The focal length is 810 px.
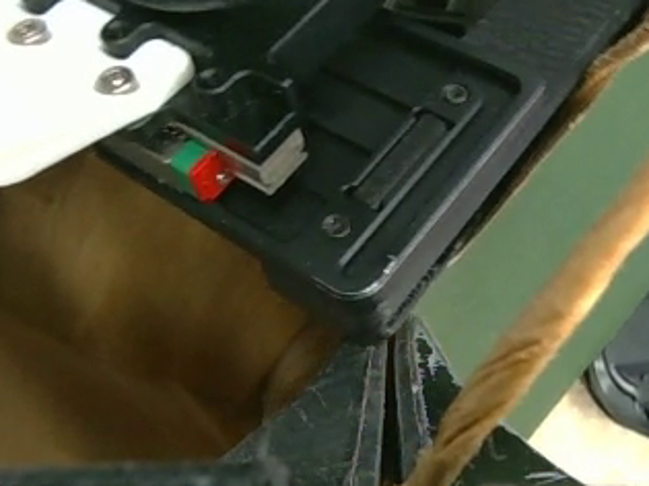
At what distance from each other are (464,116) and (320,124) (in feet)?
0.074

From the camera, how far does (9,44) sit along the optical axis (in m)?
0.126

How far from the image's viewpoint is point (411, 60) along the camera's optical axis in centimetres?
13.4

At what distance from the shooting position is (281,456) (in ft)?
0.273

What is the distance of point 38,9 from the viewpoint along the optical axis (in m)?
0.131

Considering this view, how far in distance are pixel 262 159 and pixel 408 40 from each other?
1.48 inches

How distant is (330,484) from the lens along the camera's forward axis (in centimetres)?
7.4

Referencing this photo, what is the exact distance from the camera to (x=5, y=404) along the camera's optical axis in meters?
0.225

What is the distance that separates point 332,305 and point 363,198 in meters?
0.016

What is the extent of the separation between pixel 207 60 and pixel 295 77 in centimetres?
1.3

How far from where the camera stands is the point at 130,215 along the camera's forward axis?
0.794 ft

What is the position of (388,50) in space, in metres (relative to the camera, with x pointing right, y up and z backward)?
(0.011, 0.032, -0.136)

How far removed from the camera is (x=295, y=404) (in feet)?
0.324

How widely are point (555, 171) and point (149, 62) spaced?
7.4cm

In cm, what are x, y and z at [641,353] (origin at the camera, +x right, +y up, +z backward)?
(18.4, -6.4, -45.5)

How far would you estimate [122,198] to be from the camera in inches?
9.43

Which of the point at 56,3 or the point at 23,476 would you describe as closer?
the point at 23,476

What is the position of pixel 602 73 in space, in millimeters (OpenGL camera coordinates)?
(47, 29, -134)

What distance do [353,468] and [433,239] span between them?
47 mm
